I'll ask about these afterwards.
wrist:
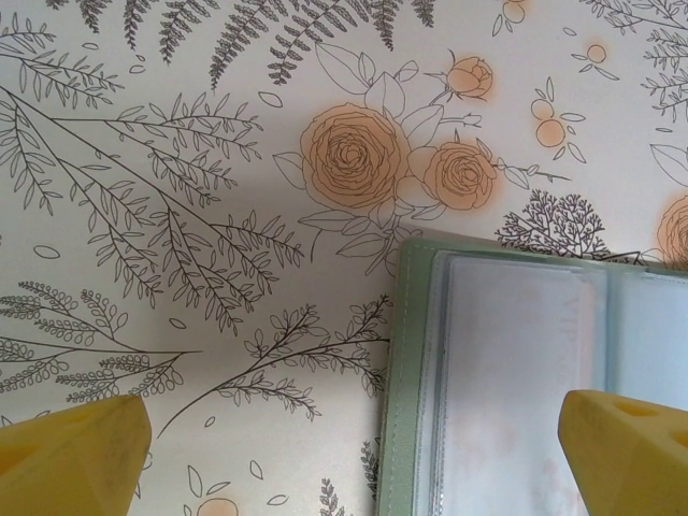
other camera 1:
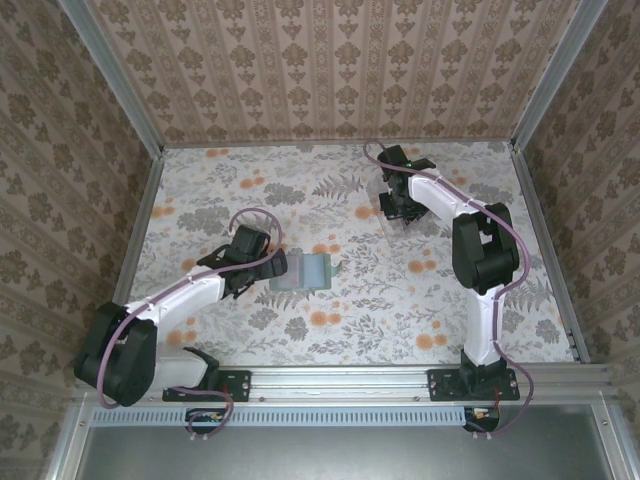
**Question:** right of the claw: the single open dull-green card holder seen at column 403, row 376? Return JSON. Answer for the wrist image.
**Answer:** {"value": true}

